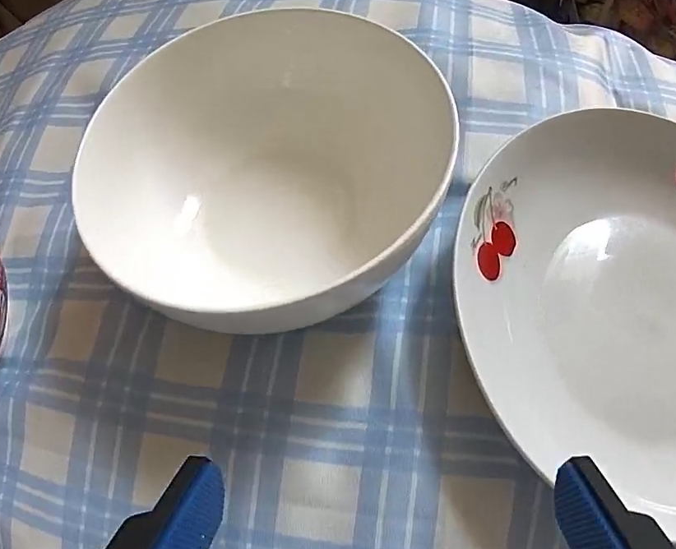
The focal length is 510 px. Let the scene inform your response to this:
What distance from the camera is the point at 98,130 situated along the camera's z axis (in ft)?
0.567

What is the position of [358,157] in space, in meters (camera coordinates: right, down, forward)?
(0.008, -0.049, 0.207)

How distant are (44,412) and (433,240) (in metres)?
0.176

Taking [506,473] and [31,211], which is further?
[31,211]

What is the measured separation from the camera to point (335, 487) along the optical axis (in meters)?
0.168

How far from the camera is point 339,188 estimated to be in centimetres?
21.4

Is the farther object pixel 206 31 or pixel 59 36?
pixel 59 36

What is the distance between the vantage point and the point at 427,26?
252 millimetres

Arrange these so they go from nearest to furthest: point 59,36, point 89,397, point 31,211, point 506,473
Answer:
point 506,473 < point 89,397 < point 31,211 < point 59,36

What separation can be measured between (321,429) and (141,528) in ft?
0.338

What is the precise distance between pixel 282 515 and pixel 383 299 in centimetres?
8.9

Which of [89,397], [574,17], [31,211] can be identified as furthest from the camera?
[574,17]

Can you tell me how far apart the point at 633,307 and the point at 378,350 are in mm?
110

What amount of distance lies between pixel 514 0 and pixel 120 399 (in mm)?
942

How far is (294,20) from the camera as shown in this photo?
0.191 metres

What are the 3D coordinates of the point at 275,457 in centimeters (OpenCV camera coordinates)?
(-2.3, 6.5, 17.4)

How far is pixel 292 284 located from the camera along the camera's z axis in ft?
0.648

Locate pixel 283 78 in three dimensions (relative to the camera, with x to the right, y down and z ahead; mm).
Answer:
(-24, -82, 200)

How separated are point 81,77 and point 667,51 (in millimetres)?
876

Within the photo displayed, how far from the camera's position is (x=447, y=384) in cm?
17.5

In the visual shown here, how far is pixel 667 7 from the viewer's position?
0.789 metres

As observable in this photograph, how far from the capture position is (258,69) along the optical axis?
199 mm
